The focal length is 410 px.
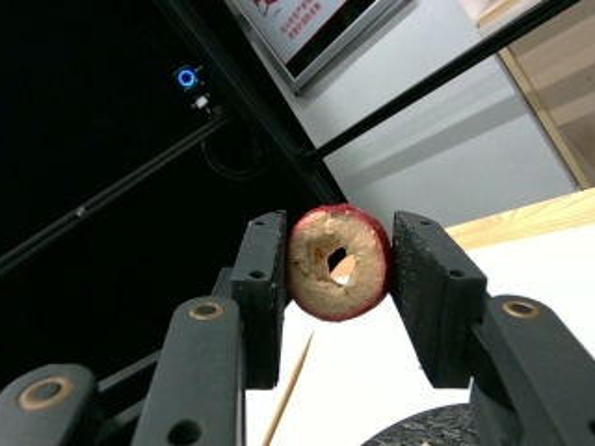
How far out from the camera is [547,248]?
0.340 m

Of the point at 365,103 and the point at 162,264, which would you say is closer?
the point at 162,264

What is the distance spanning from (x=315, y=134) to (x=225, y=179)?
1.697ft

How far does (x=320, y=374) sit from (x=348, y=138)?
42.94 inches

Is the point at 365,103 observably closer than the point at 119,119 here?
No

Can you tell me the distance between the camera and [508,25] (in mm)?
916

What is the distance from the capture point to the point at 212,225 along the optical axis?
1443 millimetres

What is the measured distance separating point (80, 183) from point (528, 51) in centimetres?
147.0

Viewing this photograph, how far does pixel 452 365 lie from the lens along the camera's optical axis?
73 millimetres

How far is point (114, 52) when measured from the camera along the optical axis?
136.4 cm

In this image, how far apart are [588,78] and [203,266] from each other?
4.575 feet

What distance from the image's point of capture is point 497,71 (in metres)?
1.341

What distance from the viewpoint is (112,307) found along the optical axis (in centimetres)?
119.8

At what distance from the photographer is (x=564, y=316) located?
0.881ft

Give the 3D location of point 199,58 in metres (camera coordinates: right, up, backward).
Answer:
(-0.345, 0.584, -1.436)

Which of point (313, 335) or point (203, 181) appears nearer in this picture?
point (313, 335)

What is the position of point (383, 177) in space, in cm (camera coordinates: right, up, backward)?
(38.6, 20.3, -179.1)
